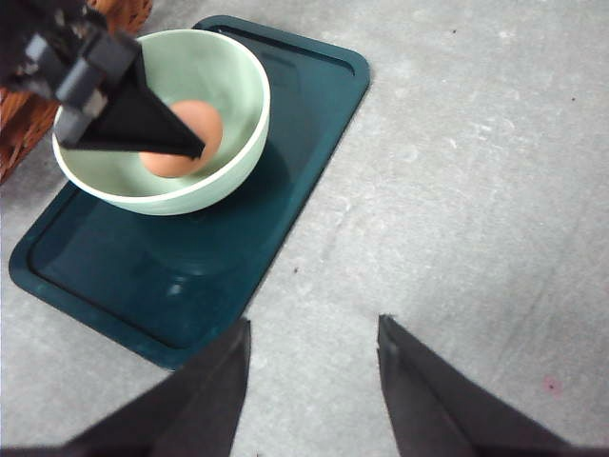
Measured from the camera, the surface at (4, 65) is 17.9 cm away.
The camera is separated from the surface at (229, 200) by 30.0 cm.
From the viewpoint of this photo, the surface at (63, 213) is 30.7 cm away.
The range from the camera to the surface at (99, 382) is 25.7 cm.
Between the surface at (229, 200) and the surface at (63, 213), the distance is 11.9 cm.
